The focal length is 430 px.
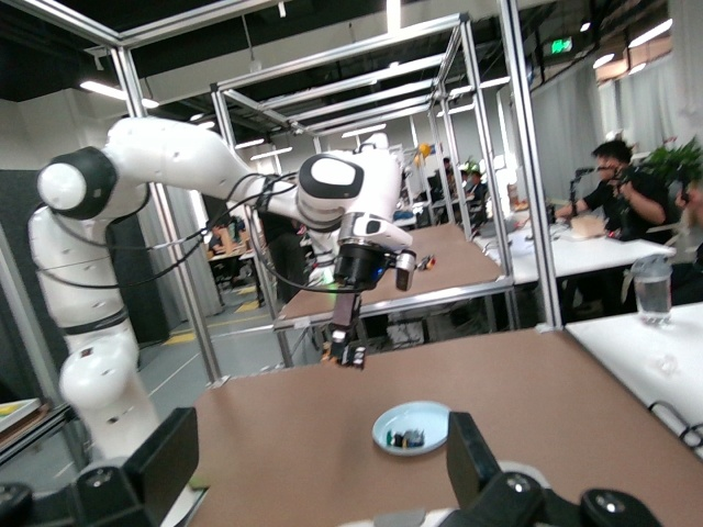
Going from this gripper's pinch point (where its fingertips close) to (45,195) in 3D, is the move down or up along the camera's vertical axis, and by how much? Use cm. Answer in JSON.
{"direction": "up", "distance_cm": 15.9}

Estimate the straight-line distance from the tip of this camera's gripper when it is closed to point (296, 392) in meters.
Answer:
1.165

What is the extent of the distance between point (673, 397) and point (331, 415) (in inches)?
30.06

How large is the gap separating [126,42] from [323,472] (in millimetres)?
1348

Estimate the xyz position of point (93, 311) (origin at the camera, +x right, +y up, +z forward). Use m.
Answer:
(-0.439, -0.077, 0.711)

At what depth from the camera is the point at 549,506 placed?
0.329ft

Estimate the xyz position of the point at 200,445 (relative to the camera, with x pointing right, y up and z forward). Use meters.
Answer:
(-0.398, -0.466, 1.094)

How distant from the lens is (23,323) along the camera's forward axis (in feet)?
4.814

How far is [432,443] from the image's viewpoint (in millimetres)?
875

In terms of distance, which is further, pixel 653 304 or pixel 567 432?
pixel 653 304

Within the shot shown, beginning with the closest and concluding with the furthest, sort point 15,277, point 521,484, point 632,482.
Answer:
point 521,484 → point 632,482 → point 15,277

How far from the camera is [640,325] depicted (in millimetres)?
1207

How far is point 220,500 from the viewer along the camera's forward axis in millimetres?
862

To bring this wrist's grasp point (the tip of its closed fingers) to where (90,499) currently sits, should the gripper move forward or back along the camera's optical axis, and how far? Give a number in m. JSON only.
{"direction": "back", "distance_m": 0.063}

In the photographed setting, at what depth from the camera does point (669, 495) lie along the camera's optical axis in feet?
2.121

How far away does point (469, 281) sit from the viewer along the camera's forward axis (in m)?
2.063

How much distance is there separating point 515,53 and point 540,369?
2.840ft

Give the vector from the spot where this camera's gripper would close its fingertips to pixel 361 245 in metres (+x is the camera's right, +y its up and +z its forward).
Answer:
(0.022, 0.089, 0.461)

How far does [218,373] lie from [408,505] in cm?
97.2

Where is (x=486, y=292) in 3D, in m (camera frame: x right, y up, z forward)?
(0.616, -0.127, 1.987)

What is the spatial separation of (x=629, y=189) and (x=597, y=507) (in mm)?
3037

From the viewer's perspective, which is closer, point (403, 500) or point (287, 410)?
point (403, 500)

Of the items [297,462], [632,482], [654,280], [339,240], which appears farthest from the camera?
[654,280]

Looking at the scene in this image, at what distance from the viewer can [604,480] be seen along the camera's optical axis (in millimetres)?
698

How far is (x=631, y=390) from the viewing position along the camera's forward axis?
922 mm

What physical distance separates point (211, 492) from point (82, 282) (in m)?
0.514

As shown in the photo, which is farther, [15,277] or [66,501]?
[15,277]
